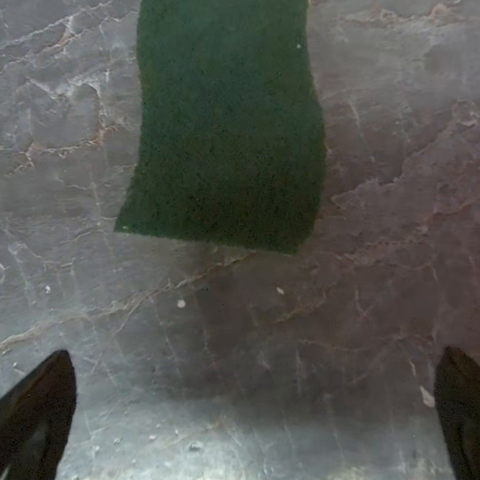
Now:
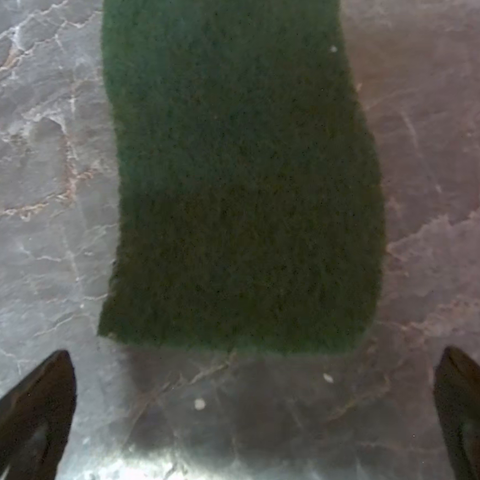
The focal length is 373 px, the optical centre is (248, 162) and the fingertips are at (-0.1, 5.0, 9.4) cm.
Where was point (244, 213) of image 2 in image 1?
[227, 149]
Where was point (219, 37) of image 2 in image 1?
[220, 31]
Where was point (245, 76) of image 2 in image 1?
[236, 58]
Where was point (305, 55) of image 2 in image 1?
[278, 48]
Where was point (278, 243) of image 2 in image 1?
[248, 171]
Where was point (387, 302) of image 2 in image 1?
[328, 238]
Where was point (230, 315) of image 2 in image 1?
[211, 216]
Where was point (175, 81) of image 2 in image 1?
[187, 58]
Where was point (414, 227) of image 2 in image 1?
[352, 185]
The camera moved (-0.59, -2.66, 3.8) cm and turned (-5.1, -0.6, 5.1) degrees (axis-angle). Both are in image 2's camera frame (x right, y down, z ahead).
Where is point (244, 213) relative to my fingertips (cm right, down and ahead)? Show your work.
In image 1: (227, 149)
Lens distortion: small
Corrected for the turn = (227, 149) rotated by (5.1, 0.6, -5.1) degrees = (228, 117)
Shift in y = 117 - 213 = -96 px
Pixels from centre = 117 - 162 = -45 px
Depth = (focal length · move down - pixels from centre · move ahead) / shift = (373 · (-2.66) - (-45) · 3.8) / (-96) = (-992.18 - (-171)) / (-96) = -821.18 / (-96) = 8.6 cm
Right of the camera = (x - centre x) · depth / focal length = (244 - 248) · 8.6 / 373 = -0.1 cm
Down from the camera = (y - centre y) · depth / focal length = (213 - 162) · 8.6 / 373 = 1.2 cm
Offset = (right, down, depth) - fingertips = (-0.1, 1.2, 8.6) - (-0.1, 5.0, 9.4) = (0.0, -3.8, -0.8) cm
Between the fingers? no
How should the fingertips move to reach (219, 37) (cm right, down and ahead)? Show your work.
In image 1: (220, 31)
Lens distortion: small, but non-square pixels can throw off triangulation
Estimated depth ≈ 9.8 cm
Right of the camera ≈ -0.7 cm
Down from the camera ≈ -3.1 cm
Offset = (right, down, depth) - fingertips = (-0.7, -3.1, 9.8) - (-0.1, 5.0, 9.4) = (-0.6, -8.1, 0.4) cm
Between the fingers? no
